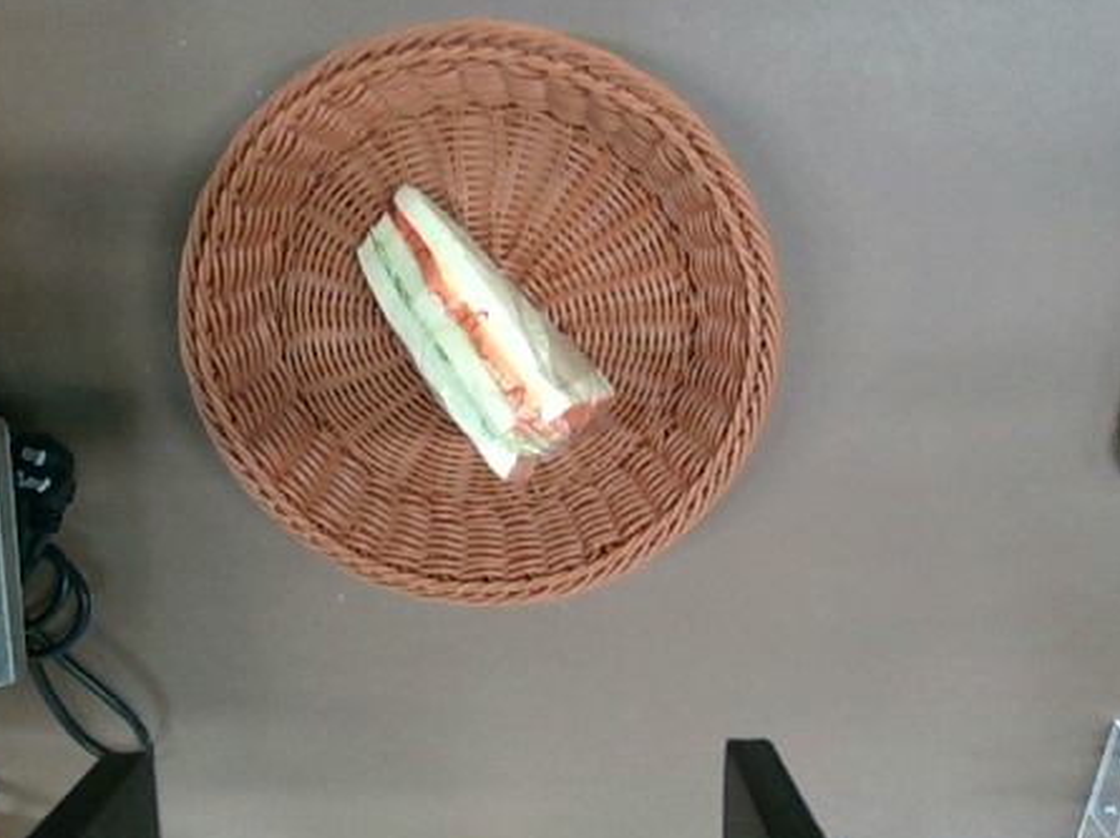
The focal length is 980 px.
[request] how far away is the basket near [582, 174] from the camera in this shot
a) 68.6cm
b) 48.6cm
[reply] b
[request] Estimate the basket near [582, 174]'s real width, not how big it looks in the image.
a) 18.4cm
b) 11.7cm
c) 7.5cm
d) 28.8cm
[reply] d
